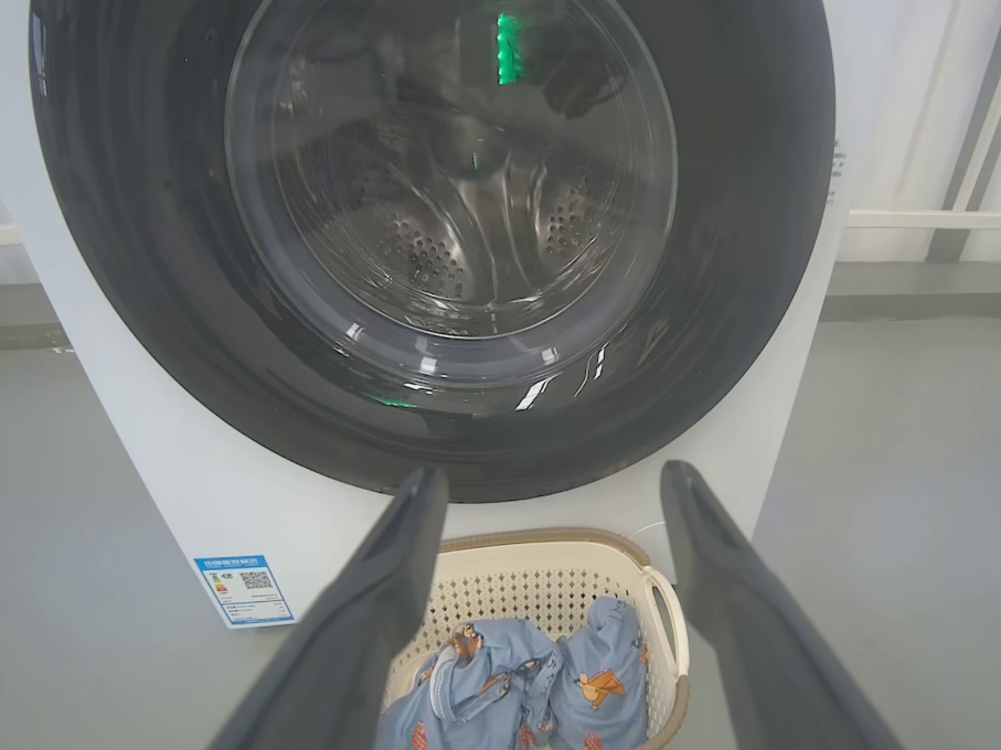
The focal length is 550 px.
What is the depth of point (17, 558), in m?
0.64
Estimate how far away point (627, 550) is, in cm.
50.7
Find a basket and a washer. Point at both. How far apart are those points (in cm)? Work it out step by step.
Basket: at (531, 575), depth ≈ 54.1 cm
Washer: at (428, 229), depth ≈ 41.6 cm
Difference across the image ≈ 31.7 cm
Depth difference = 54.1 - 41.6 = 12.5 cm
Distance = √(difference across the image² + depth difference²) = √(31.7² + 12.5²) = 34.1 cm
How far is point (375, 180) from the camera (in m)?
0.39
